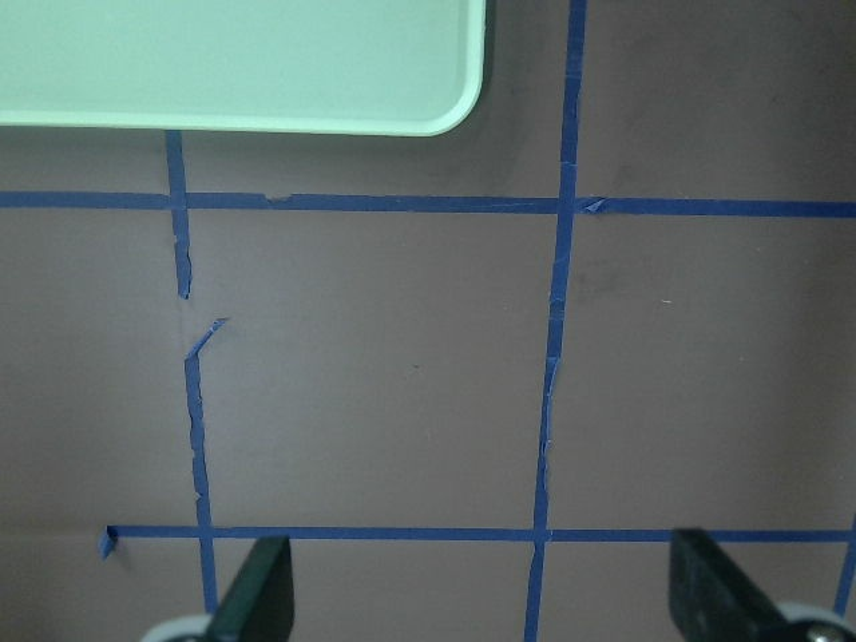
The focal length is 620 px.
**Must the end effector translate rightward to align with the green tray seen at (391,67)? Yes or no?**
No.

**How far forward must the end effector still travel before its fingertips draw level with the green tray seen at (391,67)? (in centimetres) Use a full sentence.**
Along where the gripper points, the separation between its tips and the green tray seen at (391,67) is 22.8 centimetres.

